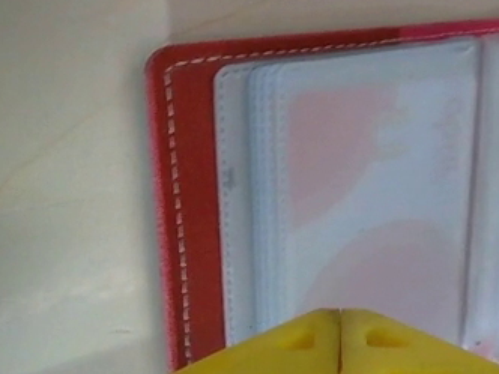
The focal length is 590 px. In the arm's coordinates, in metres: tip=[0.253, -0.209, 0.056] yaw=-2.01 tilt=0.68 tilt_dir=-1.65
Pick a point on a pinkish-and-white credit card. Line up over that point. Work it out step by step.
Pinkish-and-white credit card: at (347, 167)
Spot straight below the gripper: (250, 271)
Gap right in the picture ~ 0.023 m
Gap up in the picture ~ 0.017 m
Picture right, in the arm's axes = (cos(yaw), sin(yaw)) = (cos(-2.01), sin(-2.01)) = (-0.425, -0.905)
Picture up, in the arm's axes = (-sin(yaw), cos(yaw)) = (0.905, -0.425)
Move = gap right * picture right + gap up * picture up = 0.023 * (-0.425, -0.905) + 0.017 * (0.905, -0.425) = (0.006, -0.028) m
New position = tip + move = (0.253, -0.209) + (0.006, -0.028) = (0.259, -0.237) m
Length of the move = sqrt(0.006**2 + (-0.028)**2) = 0.029 m
Lined up to begin with (within 0.02 m)? 0.029 >= 0.02, so no
